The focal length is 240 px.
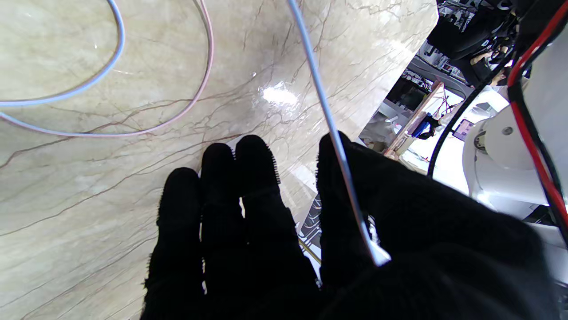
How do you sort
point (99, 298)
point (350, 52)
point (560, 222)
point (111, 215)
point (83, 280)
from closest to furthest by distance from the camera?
point (560, 222)
point (111, 215)
point (83, 280)
point (99, 298)
point (350, 52)

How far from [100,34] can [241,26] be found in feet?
0.346

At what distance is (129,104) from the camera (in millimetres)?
178

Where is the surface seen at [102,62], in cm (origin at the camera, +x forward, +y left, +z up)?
(14.9, 11.3, 6.1)

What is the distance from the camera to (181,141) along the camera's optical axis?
239 mm

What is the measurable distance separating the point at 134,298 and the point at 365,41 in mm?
546

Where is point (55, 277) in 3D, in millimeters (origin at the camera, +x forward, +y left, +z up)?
(230, 221, -113)

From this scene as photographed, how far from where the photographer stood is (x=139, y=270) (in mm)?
334

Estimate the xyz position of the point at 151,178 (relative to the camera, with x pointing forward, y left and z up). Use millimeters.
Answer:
(242, 132, -18)

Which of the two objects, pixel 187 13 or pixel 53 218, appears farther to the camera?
pixel 53 218

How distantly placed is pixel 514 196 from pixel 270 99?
0.835 ft

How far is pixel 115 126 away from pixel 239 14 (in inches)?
5.19

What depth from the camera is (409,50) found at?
599 mm

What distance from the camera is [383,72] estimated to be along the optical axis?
0.556 m

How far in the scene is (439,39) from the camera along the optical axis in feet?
9.886

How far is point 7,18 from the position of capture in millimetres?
109

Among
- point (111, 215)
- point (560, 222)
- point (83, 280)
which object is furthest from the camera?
point (83, 280)

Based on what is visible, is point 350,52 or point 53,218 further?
point 350,52

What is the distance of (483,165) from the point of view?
0.202m

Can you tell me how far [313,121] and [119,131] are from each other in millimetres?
320

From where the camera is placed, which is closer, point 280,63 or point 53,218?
point 53,218

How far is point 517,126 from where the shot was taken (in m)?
0.167

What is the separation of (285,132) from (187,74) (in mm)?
215
